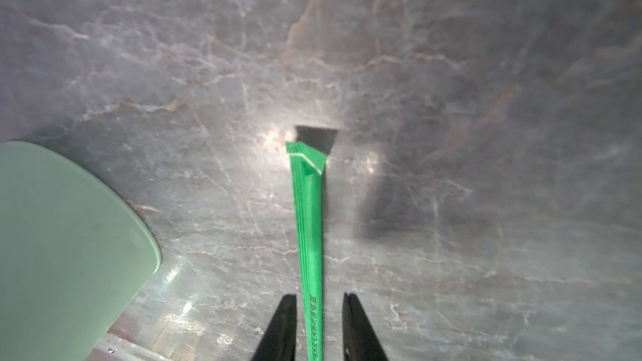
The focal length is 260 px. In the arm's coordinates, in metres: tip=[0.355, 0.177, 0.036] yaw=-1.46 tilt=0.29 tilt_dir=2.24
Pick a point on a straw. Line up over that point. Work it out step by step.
Straw: at (306, 221)
Where the gripper would land: (330, 257)
Gap right in the image ≈ -0.010 m
Gap up in the image ≈ 0.022 m
Image right, in the arm's axes = (cos(yaw), sin(yaw)) = (cos(-1.46), sin(-1.46)) = (0.111, -0.994)
Image up, in the arm's axes = (-sin(yaw), cos(yaw)) = (0.994, 0.111)
Move = gap right · image right + gap up · image up = -0.010 · (0.111, -0.994) + 0.022 · (0.994, 0.111) = (0.021, 0.012) m
Target = tip + move = (0.355, 0.177) + (0.021, 0.012) = (0.376, 0.189) m
Distance to move = √(0.021² + 0.012²) = 0.024 m
Already lined up (within 0.02 m)? 0.024 ≥ 0.02, so no
